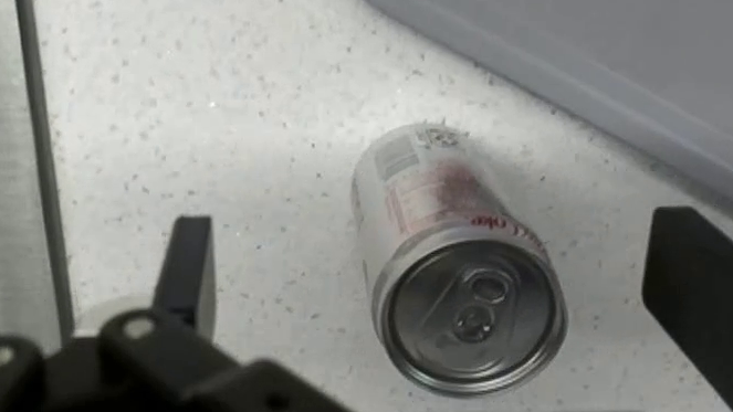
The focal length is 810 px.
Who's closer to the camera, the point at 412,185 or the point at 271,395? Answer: The point at 271,395.
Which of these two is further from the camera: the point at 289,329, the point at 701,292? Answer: The point at 289,329.
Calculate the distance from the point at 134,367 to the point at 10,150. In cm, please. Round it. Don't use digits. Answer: Twenty-three centimetres.
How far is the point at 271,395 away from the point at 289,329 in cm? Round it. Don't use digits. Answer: Twenty-six centimetres.
